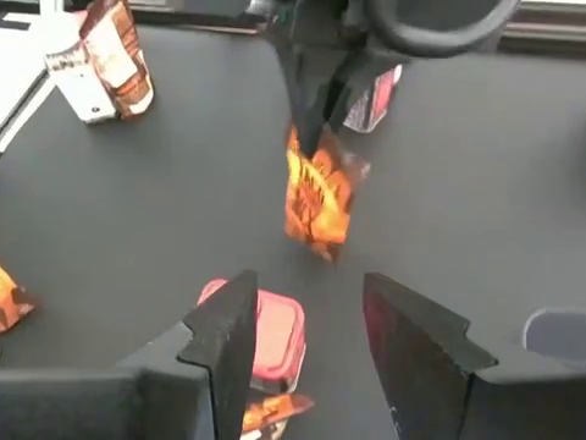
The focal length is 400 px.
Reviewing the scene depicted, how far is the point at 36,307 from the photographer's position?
33.4 cm

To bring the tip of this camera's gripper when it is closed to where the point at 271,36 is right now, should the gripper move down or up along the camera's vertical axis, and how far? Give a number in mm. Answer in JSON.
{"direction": "up", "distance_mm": 113}

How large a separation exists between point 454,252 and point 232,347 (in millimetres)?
314

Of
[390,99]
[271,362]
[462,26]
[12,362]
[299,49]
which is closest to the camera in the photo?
[462,26]

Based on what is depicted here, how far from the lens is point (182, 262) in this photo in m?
0.352

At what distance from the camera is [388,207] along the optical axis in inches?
14.75

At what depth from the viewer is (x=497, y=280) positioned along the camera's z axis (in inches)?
13.13

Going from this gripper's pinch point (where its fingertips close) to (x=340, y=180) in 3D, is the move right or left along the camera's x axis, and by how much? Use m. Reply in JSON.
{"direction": "right", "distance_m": 0.022}

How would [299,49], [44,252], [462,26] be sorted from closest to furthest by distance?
[462,26]
[299,49]
[44,252]

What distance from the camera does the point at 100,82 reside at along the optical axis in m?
0.402

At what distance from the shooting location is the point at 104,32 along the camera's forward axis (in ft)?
1.231

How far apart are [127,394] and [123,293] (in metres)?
0.336

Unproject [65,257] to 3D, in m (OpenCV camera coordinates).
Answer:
(-0.212, 0.035, 0.359)

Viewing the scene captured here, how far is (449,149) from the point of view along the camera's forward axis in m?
0.407

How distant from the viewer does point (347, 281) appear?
13.28 inches

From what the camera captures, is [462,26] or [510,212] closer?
[462,26]

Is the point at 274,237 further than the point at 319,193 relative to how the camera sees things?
Yes

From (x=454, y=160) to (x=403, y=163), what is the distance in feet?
0.164

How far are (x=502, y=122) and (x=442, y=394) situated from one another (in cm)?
42.3

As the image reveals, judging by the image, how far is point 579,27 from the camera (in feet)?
1.575

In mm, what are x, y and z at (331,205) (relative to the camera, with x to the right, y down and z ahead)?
(23, -8, 243)

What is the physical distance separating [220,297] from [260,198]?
0.987 feet

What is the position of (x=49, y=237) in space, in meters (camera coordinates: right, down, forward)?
(-0.235, 0.017, 0.370)

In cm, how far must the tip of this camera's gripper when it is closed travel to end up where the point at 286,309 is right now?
13.6

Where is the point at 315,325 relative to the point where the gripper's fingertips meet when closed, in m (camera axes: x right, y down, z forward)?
(0.013, 0.065, 0.209)

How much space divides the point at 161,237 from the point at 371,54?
0.823ft

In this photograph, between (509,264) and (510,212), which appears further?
(510,212)
